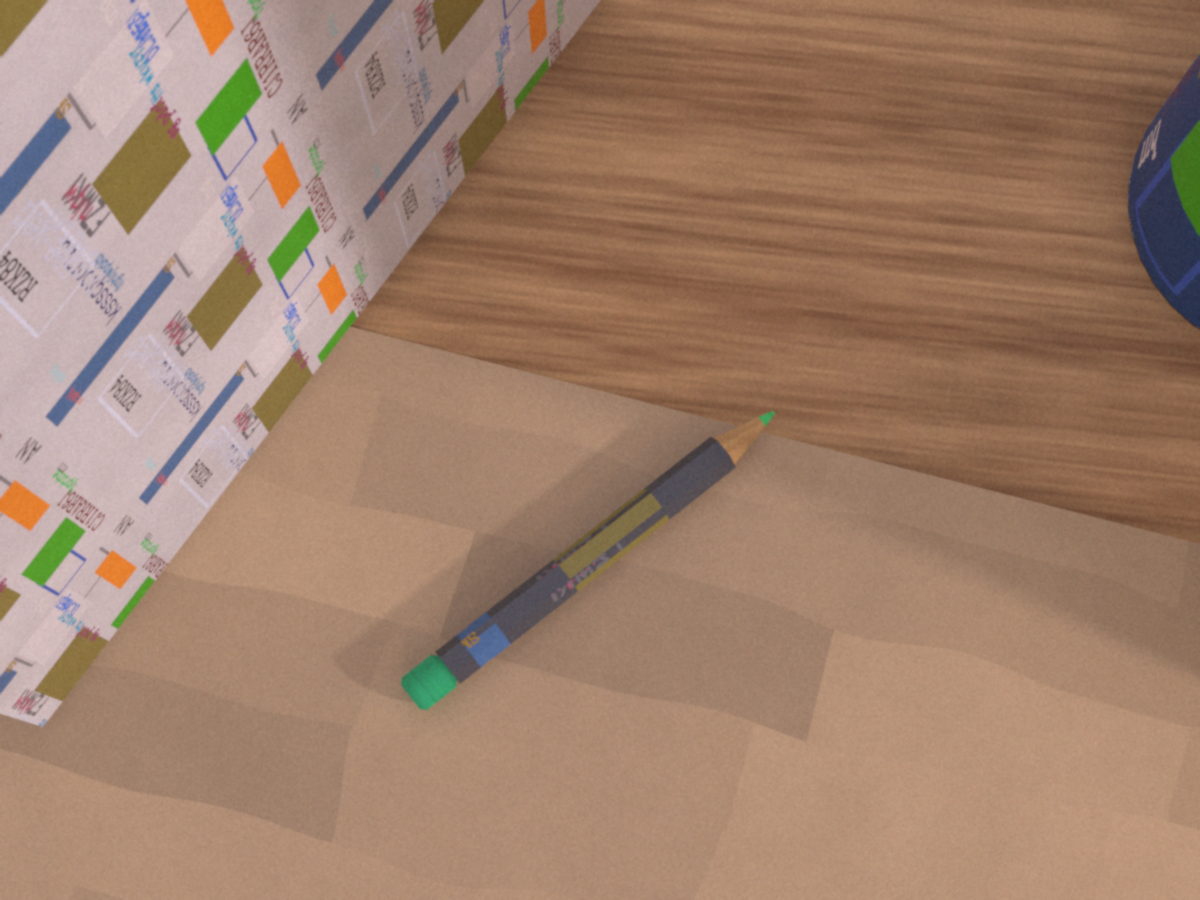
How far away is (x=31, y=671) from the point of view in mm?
408

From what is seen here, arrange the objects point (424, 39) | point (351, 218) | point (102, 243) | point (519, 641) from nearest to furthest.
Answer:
point (102, 243)
point (424, 39)
point (351, 218)
point (519, 641)

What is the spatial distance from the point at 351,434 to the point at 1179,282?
0.564ft

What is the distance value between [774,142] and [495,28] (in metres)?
0.079

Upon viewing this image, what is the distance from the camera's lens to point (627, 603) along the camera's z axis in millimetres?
444

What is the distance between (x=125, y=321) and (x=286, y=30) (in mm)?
53

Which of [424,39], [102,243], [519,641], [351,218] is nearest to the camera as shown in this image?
[102,243]

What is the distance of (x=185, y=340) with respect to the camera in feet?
1.209

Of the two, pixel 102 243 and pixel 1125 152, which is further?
pixel 1125 152

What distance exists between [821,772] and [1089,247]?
12.5 centimetres

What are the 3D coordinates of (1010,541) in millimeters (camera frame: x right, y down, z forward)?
(84, 19, 446)

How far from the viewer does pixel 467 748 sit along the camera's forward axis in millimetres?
438

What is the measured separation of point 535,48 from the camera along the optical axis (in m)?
0.448

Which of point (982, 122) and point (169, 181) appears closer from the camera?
point (169, 181)

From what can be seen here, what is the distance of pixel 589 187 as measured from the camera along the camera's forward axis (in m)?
0.465

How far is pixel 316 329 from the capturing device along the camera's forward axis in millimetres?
434

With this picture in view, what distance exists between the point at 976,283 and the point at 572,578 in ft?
0.351

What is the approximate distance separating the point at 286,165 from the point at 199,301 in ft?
0.089

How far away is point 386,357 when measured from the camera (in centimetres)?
45.4

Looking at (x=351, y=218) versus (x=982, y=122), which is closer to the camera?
(x=351, y=218)

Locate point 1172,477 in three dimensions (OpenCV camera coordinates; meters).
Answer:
(0.118, 0.006, 0.452)

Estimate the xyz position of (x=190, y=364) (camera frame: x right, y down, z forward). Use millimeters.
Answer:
(-71, -15, 379)

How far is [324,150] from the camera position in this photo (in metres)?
0.371
